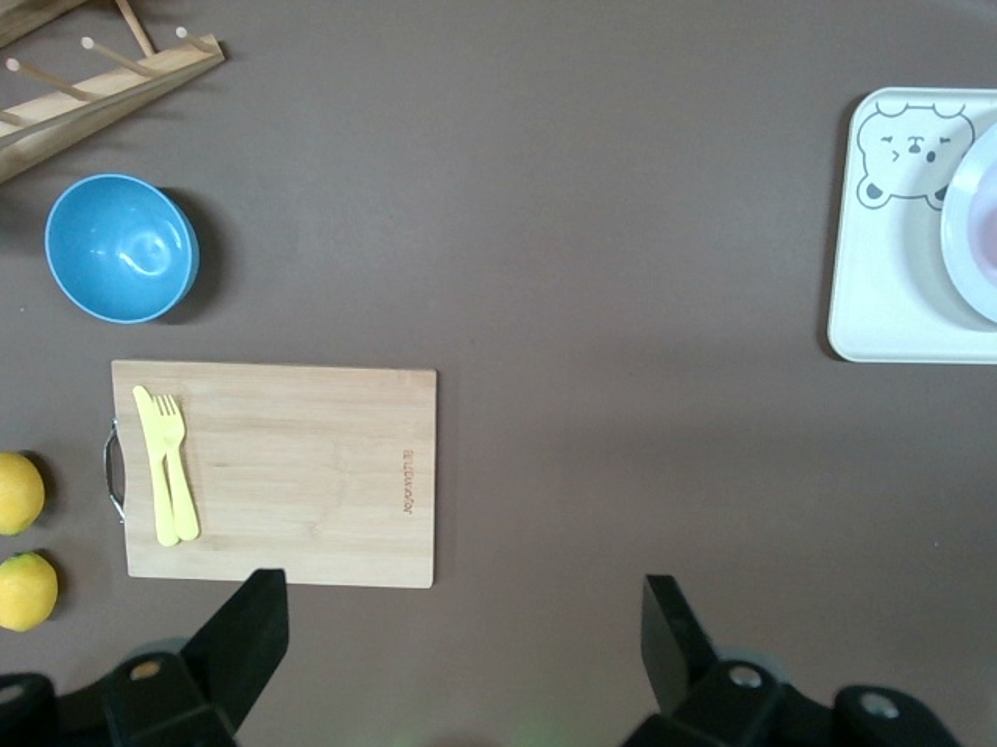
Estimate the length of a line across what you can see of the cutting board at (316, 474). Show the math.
Real span ≈ 32.3 cm
Opposite edges: (124, 468), (434, 479)
Span in the image = √((434 - 124)² + (479 - 468)²) = 310 px
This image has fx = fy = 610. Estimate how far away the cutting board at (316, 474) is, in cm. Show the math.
Distance = focal length · real span / span in the image = 610 · 32.3 / 310 = 63.6 cm
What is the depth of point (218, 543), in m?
0.639
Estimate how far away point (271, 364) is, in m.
0.611
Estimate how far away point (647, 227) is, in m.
0.603
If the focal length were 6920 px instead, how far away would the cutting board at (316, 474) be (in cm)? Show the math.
Distance = focal length · real span / span in the image = 6920 · 32.3 / 310 = 721.0 cm
